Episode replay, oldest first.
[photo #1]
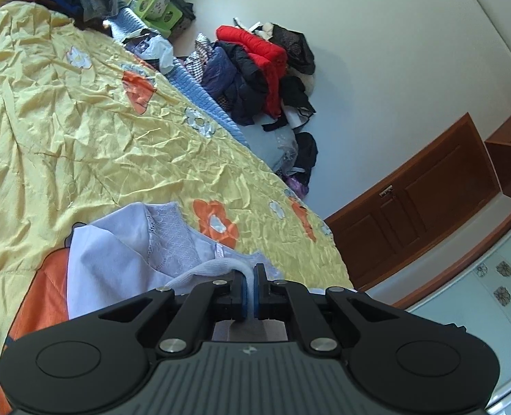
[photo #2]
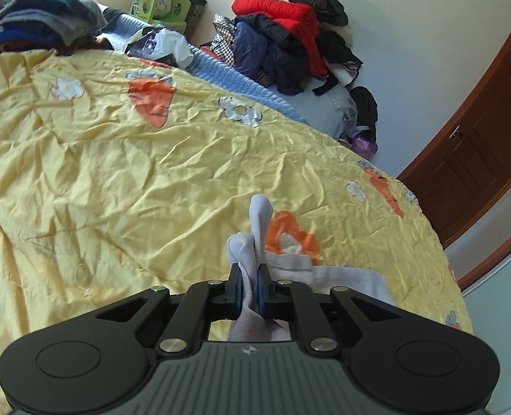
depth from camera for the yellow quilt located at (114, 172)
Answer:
0.25 metres
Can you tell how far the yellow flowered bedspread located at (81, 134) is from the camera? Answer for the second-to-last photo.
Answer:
0.25 metres
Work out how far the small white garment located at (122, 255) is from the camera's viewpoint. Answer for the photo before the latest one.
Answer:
0.19 metres
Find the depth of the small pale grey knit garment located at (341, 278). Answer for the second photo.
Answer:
0.30 metres
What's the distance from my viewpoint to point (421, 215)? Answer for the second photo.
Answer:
0.66 metres
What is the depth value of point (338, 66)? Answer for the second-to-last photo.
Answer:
1.83 metres
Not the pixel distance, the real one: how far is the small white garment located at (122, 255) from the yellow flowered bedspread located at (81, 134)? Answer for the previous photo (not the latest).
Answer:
0.18 metres
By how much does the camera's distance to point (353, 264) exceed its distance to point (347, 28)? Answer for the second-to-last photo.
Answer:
0.60 metres
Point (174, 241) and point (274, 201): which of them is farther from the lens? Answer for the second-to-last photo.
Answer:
Point (274, 201)
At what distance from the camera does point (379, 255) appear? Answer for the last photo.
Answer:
0.40 metres
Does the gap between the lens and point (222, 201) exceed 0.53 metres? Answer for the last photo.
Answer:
No
